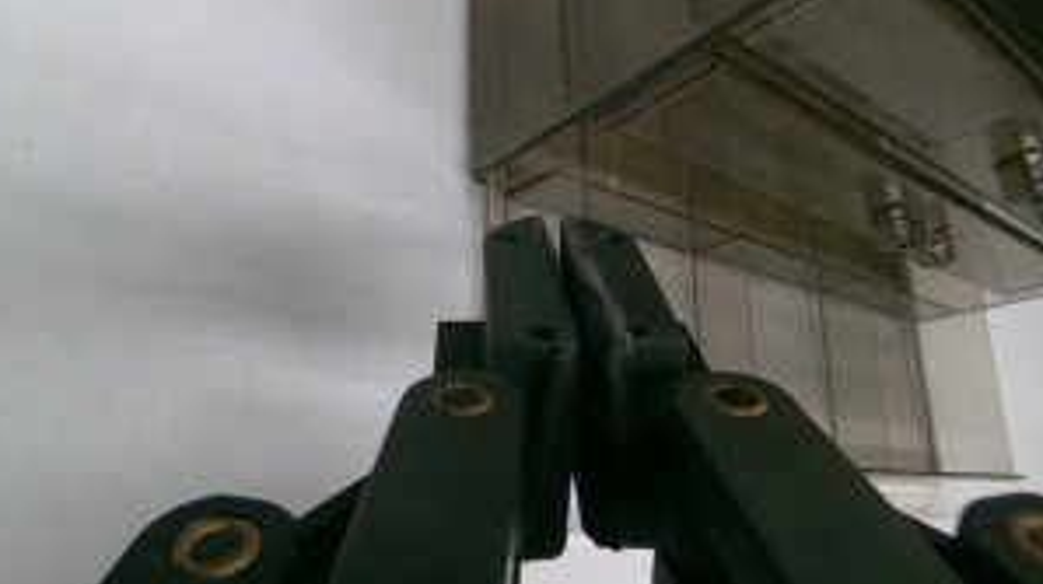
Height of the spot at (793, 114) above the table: 66 mm
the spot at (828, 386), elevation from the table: 0 mm
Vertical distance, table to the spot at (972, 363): 24 mm
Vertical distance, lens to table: 139 mm
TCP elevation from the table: 61 mm
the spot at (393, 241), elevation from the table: 0 mm
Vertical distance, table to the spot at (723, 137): 51 mm
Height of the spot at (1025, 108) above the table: 96 mm
